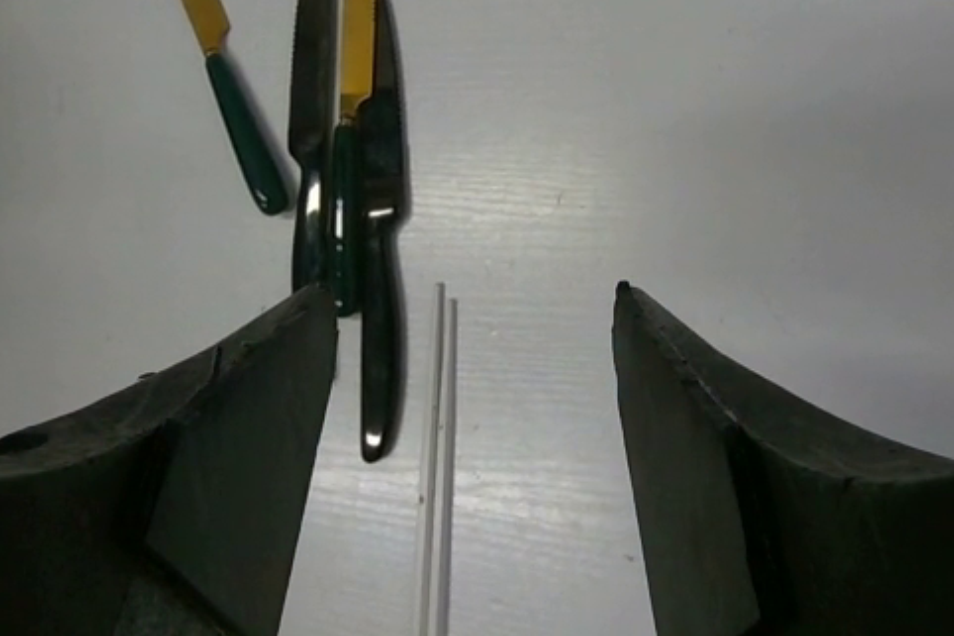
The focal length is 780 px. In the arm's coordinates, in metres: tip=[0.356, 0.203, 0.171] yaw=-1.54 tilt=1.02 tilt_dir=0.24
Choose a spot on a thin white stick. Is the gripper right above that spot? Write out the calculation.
Thin white stick: at (428, 488)
Where the gripper would land: (622, 300)
Gap right in the image ≈ -0.078 m
Gap up in the image ≈ -0.076 m
Image right, in the arm's axes = (cos(yaw), sin(yaw)) = (cos(-1.54), sin(-1.54)) = (0.031, -1.000)
Image up, in the arm's axes = (-sin(yaw), cos(yaw)) = (1.000, 0.031)
Move = gap right × image right + gap up × image up = -0.078 × (0.031, -1.000) + (-0.076) × (1.000, 0.031) = (-0.078, 0.076) m
New position = tip + move = (0.356, 0.203) + (-0.078, 0.076) = (0.278, 0.279) m
Length of the move = √((-0.078)² + 0.076²) = 0.109 m
Lined up (within 0.02 m)? 0.109 ≥ 0.02, so no
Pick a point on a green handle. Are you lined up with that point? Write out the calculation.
Green handle: at (256, 161)
Where the gripper would land: (622, 300)
Gap right in the image ≈ -0.157 m
Gap up in the image ≈ 0.060 m
Image right, in the arm's axes = (cos(yaw), sin(yaw)) = (cos(-1.54), sin(-1.54)) = (0.031, -1.000)
Image up, in the arm's axes = (-sin(yaw), cos(yaw)) = (1.000, 0.031)
Move = gap right × image right + gap up × image up = -0.157 × (0.031, -1.000) + 0.060 × (1.000, 0.031) = (0.055, 0.159) m
New position = tip + move = (0.356, 0.203) + (0.055, 0.159) = (0.411, 0.362) m
Length of the move = √(0.055² + 0.159²) = 0.168 m
Lined up (within 0.02 m)? 0.168 ≥ 0.02, so no
